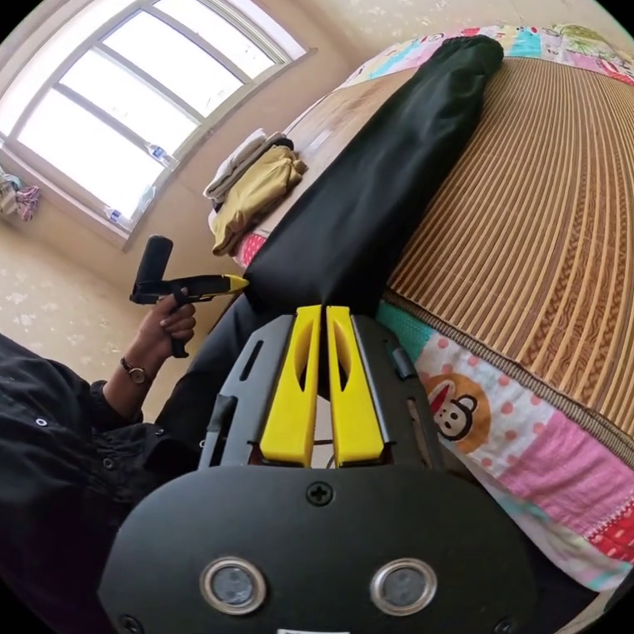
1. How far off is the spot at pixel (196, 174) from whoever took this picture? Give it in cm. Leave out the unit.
116.5
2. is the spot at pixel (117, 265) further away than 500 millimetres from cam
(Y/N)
Y
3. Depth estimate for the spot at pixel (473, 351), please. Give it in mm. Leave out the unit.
154
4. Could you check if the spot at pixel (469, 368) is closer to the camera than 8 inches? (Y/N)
Y
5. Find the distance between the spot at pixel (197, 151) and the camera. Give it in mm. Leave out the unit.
1093
